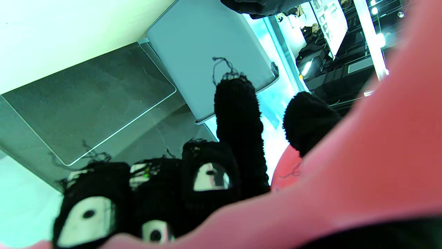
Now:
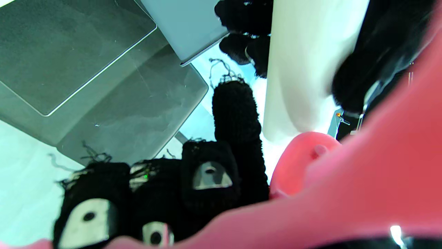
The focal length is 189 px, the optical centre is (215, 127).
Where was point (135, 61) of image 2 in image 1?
[155, 118]
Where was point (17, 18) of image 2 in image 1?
[62, 80]
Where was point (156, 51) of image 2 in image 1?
[174, 109]
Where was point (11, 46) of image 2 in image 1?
[51, 102]
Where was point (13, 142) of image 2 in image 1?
[30, 190]
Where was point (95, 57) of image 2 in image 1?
[121, 114]
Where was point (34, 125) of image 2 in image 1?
[55, 174]
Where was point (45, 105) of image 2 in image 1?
[69, 155]
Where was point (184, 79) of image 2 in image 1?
[197, 134]
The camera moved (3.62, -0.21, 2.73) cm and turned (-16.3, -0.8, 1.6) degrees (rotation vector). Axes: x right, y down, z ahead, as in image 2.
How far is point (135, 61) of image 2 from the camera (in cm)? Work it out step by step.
Same point in image 1: (155, 118)
Lens distortion: small
With the camera's turn undone = (155, 118) rotated by (16.3, 0.8, -1.6) degrees = (154, 64)
Parallax in x = 154 - 135 = 19 px
Pixels from centre = 154 - 215 = -61 px
Depth = (focal length * move right - pixels from centre * move ahead) / parallax = (189 * 3.62 - (-61) * 2.73) / 19 = (684.18 - (-166.53)) / 19 = 850.71 / 19 = 44.8 cm
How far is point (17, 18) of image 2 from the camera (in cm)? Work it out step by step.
Same point in image 1: (62, 80)
Lens distortion: too large to triangulate
Depth: about 33.7 cm
